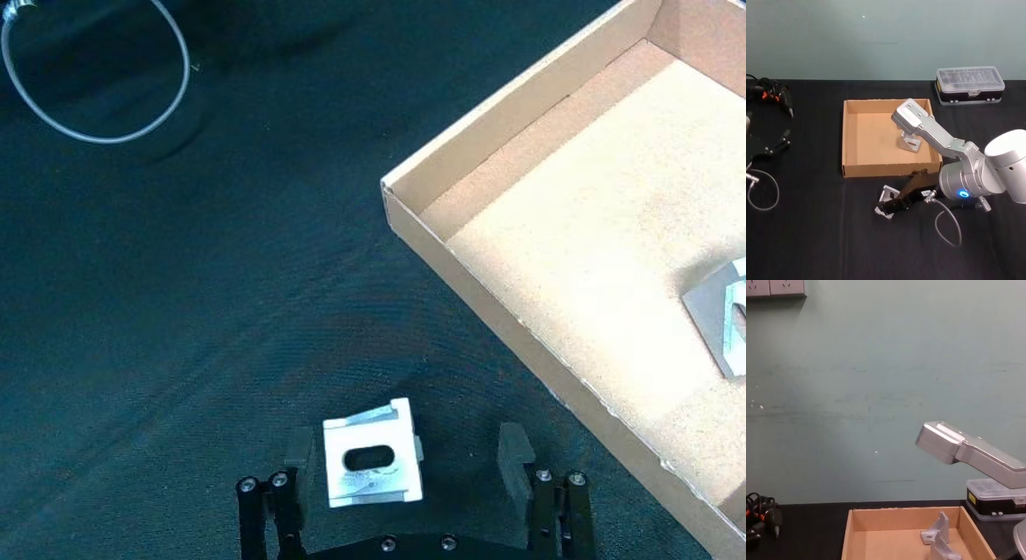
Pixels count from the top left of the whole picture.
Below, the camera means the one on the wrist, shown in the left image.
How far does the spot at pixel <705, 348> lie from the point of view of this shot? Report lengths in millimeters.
202 millimetres
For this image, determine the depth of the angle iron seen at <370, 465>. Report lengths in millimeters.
196 millimetres
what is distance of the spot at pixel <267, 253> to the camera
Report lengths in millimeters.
245 millimetres
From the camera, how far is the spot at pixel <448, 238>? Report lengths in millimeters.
236 millimetres
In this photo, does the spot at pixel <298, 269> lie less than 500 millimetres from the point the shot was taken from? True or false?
true
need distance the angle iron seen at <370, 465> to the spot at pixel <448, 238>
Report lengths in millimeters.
116 millimetres
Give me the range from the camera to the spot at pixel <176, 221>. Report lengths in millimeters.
259 millimetres
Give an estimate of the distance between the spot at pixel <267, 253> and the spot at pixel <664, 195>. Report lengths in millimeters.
207 millimetres
